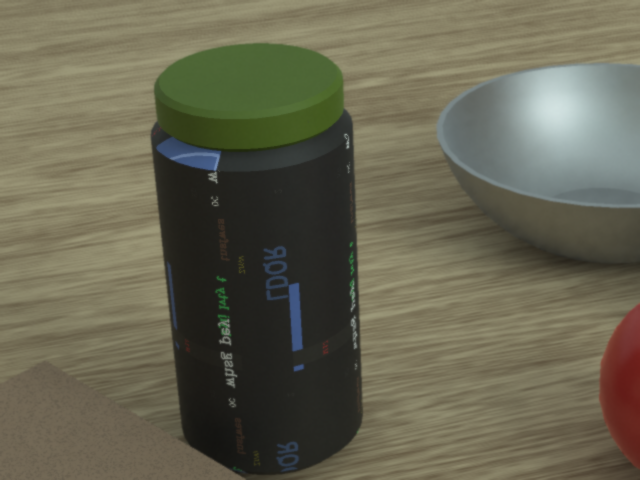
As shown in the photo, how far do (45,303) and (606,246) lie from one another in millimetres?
260

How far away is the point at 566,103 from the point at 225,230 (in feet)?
1.052

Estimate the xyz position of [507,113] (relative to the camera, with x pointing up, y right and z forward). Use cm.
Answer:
(6.6, 9.8, 76.2)

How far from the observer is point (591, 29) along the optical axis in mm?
965

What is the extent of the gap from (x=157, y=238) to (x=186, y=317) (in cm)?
20.4

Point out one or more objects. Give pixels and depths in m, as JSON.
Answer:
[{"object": "jar", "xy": [260, 254], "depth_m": 0.508}]

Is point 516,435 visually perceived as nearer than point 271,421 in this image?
No

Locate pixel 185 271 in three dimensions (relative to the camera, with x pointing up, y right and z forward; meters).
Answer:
(-0.011, -0.048, 0.523)

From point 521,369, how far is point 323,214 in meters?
0.150

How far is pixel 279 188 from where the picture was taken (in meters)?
0.497

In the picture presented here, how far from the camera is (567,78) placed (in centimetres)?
77.1

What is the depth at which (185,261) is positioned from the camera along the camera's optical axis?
0.521 m

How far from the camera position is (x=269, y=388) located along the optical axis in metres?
0.535

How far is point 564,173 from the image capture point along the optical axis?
2.500 feet

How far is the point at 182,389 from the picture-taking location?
55.9cm

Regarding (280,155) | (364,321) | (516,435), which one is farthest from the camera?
(364,321)

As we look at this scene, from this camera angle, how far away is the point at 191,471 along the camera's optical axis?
20.93 inches

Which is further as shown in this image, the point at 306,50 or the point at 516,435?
the point at 516,435
